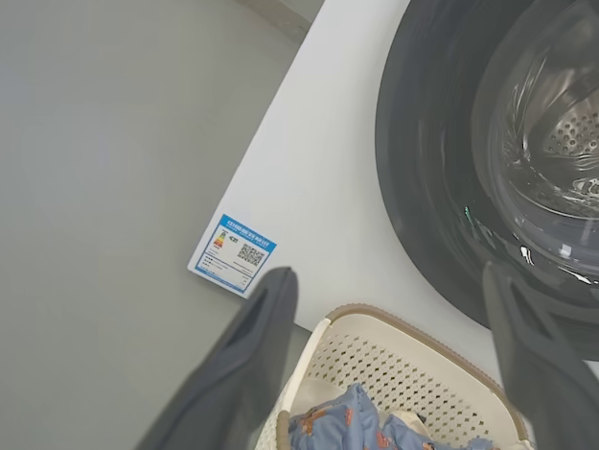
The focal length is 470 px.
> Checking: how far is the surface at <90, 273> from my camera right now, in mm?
Around 590 mm.
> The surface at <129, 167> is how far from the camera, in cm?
Close to 71.1 cm.
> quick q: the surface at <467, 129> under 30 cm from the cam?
No.
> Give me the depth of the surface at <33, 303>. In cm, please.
Its depth is about 54.3 cm.
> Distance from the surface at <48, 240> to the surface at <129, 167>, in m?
That's roughly 0.158 m.
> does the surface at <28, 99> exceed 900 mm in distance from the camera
No.
